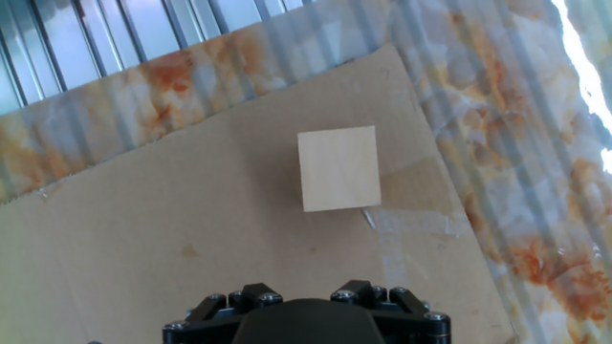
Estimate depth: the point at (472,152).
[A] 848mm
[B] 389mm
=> B
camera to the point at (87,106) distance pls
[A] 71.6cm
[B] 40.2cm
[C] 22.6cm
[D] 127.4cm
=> B
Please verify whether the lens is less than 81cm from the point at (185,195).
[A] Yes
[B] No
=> A
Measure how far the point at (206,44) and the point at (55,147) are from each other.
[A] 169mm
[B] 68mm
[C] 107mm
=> A
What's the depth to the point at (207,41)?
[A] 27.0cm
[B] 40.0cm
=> B
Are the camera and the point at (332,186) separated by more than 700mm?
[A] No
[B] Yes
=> A
